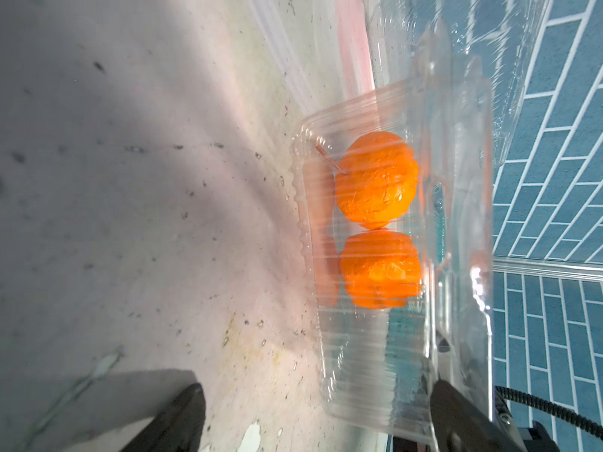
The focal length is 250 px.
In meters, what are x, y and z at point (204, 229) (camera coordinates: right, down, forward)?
(-0.035, 0.001, 0.095)

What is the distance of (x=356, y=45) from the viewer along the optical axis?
0.21 m

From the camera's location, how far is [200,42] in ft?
0.30

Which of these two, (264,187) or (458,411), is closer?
(458,411)

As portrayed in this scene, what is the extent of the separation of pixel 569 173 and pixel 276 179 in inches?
24.50

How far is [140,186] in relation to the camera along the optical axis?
76mm

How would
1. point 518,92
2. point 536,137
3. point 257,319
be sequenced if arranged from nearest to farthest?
point 257,319
point 518,92
point 536,137

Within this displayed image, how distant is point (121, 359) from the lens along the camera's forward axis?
0.07 m

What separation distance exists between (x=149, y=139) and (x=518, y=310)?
893 mm

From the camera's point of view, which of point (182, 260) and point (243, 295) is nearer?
point (182, 260)

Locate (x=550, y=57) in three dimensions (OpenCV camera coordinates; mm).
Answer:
(350, -221, 343)

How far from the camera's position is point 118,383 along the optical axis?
0.07 metres

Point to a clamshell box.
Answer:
(366, 353)

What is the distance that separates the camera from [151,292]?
0.259 feet

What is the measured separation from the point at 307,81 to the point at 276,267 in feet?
0.33

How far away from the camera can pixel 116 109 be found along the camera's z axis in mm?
71

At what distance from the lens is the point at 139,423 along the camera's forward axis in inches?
3.01
